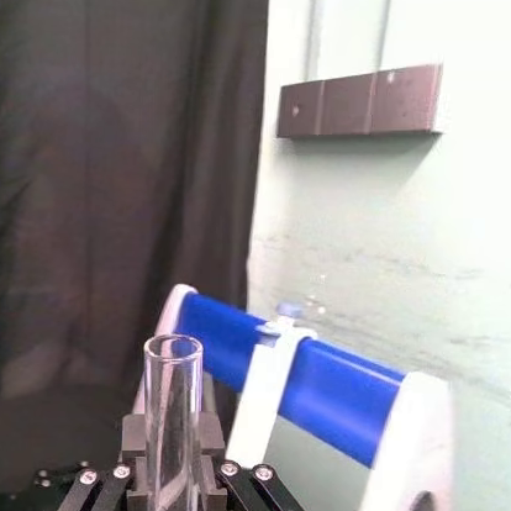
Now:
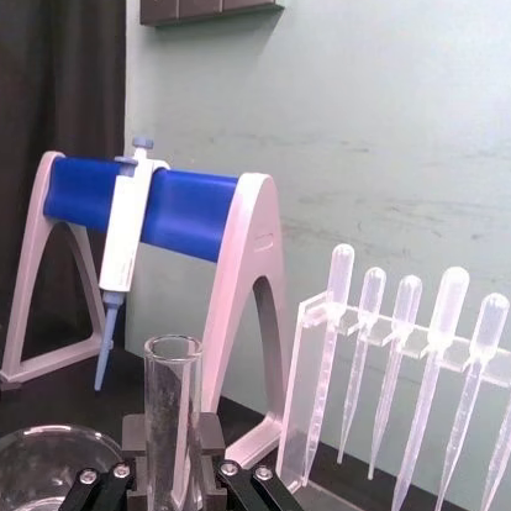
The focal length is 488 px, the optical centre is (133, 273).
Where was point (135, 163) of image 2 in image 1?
[278, 335]
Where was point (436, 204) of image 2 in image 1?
out of view
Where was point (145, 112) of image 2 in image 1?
[274, 220]
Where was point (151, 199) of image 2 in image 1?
[293, 371]
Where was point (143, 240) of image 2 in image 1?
[281, 413]
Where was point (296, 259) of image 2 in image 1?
hidden
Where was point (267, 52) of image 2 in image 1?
[419, 176]
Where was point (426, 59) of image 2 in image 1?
out of view
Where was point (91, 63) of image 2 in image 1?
[223, 172]
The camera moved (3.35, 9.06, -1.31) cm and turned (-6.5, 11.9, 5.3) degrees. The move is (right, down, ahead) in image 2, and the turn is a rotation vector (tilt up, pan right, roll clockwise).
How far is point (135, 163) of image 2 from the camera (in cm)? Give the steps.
Match in image 1: (278, 335)
Lens distortion: small
Without the rotation = (278, 335) rotated by (6.5, -11.9, -5.3) degrees = (174, 269)
Parallax in y = 269 - 163 = 106 px
Pixels from centre = 269 - 273 = -4 px
Depth = (focal length * move down - pixels from centre * move ahead) / parallax = (488 * 9.06 - (-4) * (-1.31)) / 106 = (4421.28 - 5.24) / 106 = 4416.04 / 106 = 41.7 cm
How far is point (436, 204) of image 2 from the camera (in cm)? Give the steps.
Match in image 1: out of view, so can't triangulate
Depth by eye ≈ 62.7 cm
